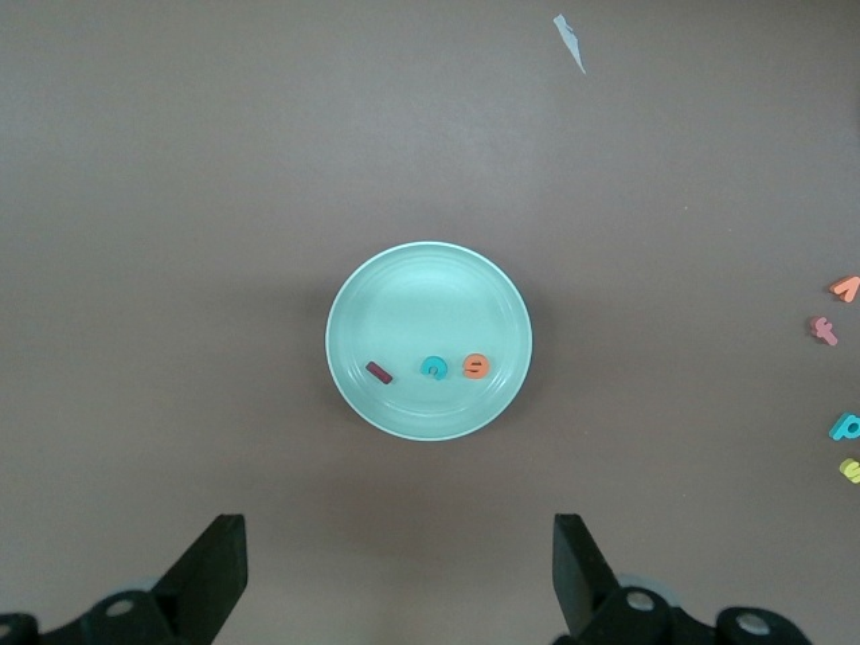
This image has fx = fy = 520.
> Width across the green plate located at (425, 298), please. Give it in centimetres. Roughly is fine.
Probably around 20 centimetres.
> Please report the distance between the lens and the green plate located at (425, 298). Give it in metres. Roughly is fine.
It's about 0.51 metres away.
